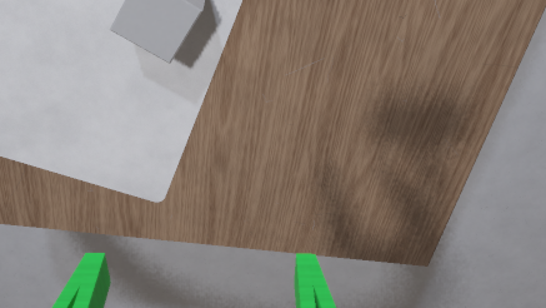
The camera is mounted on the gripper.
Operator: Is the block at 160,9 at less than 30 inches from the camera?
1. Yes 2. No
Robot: 1.
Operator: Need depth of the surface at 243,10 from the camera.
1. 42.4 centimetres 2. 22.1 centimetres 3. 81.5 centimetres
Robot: 1.
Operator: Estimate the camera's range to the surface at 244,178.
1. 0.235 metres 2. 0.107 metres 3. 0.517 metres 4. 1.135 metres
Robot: 3.
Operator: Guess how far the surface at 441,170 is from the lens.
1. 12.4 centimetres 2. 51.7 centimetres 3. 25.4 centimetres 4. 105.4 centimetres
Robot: 2.
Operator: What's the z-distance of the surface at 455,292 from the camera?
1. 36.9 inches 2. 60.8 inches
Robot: 2.
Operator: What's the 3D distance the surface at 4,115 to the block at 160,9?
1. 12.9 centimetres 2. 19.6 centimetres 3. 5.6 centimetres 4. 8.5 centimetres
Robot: 2.
